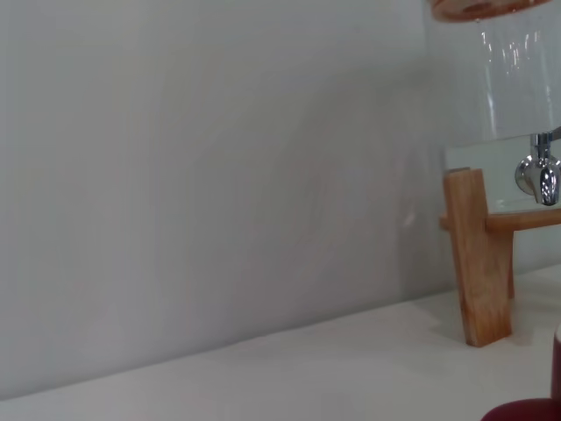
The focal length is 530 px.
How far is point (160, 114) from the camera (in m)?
0.512
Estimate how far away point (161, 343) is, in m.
0.522
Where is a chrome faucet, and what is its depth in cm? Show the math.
Pixel: (538, 171)
Edge pixels: (538, 133), (538, 203)
Size in pixels = 203 - 133 = 70 px
Real size ≈ 5.3 cm
Depth = focal length × real size / size in pixels = 530 × 5.3 / 70 = 40.1 cm
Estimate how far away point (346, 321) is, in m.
0.549
